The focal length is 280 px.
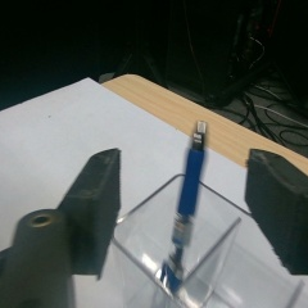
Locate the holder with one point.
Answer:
(221, 247)

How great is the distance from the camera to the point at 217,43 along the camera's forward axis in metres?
1.402

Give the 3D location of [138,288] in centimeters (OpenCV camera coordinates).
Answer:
(-0.8, 6.5, 13.5)

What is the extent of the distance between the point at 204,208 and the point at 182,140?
200 mm

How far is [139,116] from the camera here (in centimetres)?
39.4

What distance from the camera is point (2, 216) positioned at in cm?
26.5

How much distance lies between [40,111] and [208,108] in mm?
1216

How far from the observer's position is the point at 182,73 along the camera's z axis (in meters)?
1.568

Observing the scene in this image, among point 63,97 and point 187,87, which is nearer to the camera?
point 63,97

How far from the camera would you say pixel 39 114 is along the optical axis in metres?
0.392

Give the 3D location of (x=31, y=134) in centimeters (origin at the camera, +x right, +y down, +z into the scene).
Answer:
(-15.7, -2.6, 36.1)

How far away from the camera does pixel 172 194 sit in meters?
0.168

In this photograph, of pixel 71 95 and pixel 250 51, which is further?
pixel 250 51

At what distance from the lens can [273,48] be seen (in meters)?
1.683

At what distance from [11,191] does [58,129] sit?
111mm

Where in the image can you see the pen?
[190, 186]

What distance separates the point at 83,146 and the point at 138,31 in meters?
1.102

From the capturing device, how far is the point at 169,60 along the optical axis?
154.9cm

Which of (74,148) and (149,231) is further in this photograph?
(74,148)
